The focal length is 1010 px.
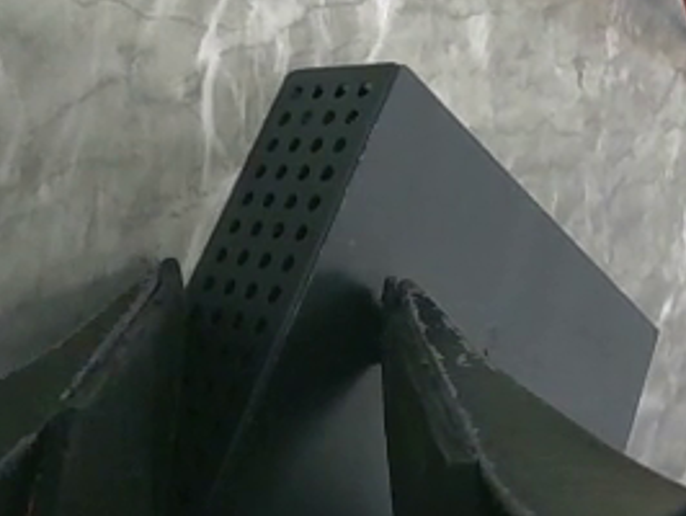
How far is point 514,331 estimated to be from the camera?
18.3 cm

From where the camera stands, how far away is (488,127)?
0.210m

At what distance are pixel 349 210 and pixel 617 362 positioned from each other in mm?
80

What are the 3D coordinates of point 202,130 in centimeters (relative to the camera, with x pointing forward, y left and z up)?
(15.7, 2.2, 2.0)

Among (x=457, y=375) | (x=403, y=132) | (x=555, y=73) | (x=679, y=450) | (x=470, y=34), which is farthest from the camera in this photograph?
(x=679, y=450)

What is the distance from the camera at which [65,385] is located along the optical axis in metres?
0.099

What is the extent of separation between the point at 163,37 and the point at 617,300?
0.352 feet

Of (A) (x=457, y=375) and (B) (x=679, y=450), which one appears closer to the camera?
(A) (x=457, y=375)

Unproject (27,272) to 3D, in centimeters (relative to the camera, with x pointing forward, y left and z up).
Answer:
(13.8, 4.3, -0.2)

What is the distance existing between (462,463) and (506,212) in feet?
0.343

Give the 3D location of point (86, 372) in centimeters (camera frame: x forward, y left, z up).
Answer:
(10.3, 2.6, -1.1)

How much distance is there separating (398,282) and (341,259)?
1.0 centimetres

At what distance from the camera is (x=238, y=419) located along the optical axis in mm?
144

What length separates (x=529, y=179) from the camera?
0.223 metres

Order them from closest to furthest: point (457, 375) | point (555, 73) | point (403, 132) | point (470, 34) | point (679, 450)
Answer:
point (457, 375) → point (403, 132) → point (470, 34) → point (555, 73) → point (679, 450)

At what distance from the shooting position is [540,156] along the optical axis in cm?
22.5

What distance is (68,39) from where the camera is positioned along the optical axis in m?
0.139

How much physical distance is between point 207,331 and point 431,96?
0.053m

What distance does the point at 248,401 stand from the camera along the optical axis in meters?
0.144

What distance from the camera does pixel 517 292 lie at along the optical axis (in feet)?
0.600

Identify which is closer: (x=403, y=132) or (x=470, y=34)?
(x=403, y=132)

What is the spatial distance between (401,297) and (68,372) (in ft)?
0.159

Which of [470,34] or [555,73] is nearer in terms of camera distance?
[470,34]
